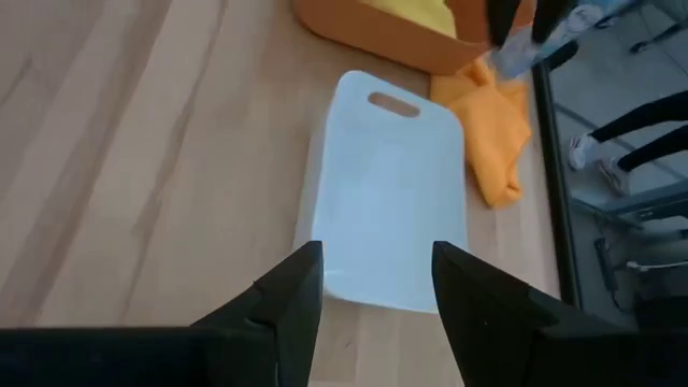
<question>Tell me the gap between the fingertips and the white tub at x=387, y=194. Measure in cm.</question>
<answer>The fingertips are 27.2 cm from the white tub at x=387, y=194.</answer>
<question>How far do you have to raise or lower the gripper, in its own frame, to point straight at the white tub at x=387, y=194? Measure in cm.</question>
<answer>The up/down offset of the white tub at x=387, y=194 from the tool axis, in the gripper's frame, is 7.6 cm down.</answer>
